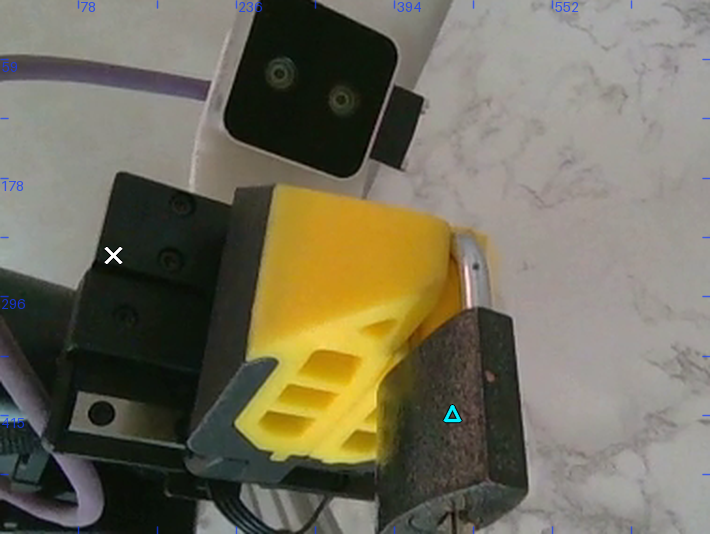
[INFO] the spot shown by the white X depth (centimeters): 17.6
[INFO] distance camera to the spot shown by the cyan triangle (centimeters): 10.2
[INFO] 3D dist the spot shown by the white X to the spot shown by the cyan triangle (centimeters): 10.4
